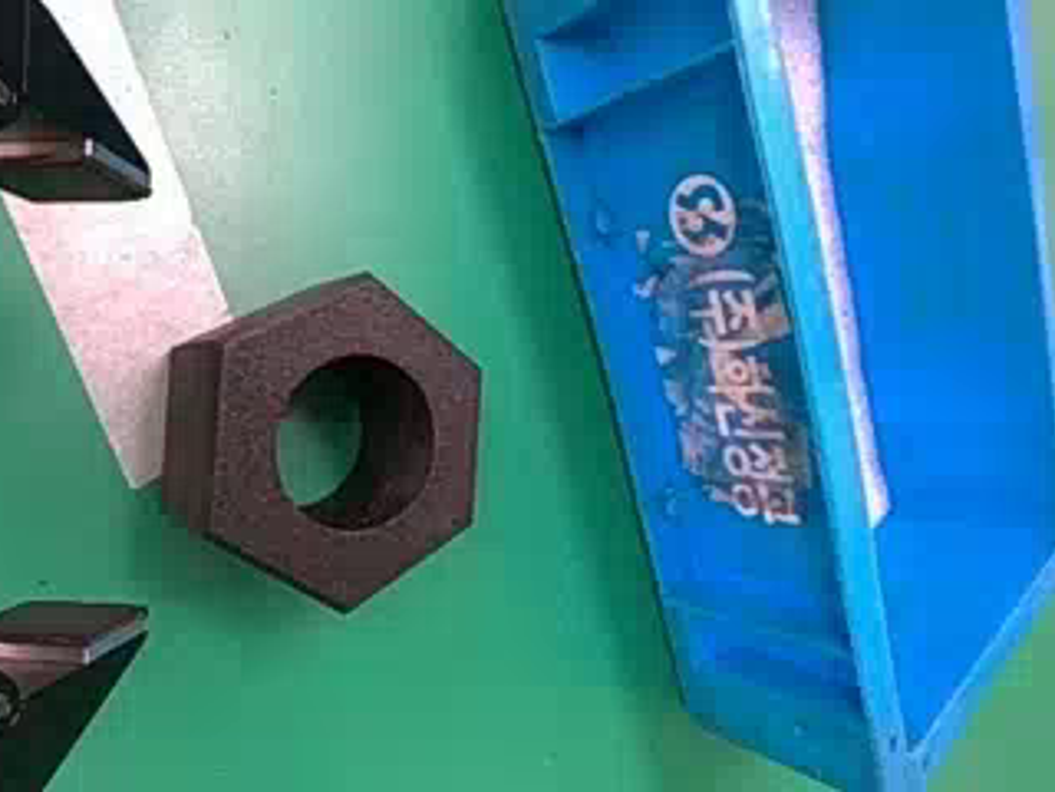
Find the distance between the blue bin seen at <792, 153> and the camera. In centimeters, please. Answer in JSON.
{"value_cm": 22.7}
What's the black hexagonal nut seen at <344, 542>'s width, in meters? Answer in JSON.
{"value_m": 0.093}
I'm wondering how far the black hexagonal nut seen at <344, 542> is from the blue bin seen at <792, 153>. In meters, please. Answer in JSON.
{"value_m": 0.185}
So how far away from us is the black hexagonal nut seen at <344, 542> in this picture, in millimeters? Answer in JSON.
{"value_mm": 201}
